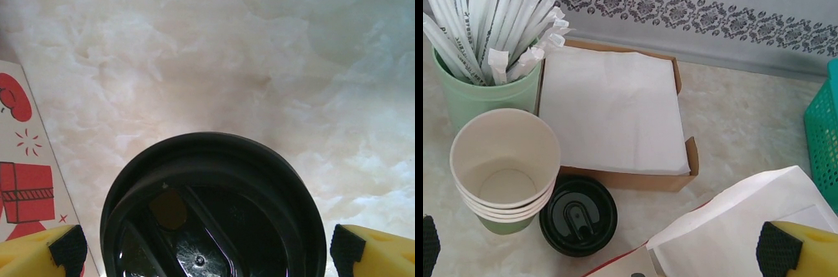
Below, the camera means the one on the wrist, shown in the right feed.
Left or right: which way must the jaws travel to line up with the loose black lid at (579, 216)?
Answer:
Left.
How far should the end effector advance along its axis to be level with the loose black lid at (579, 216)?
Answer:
22.8 cm.
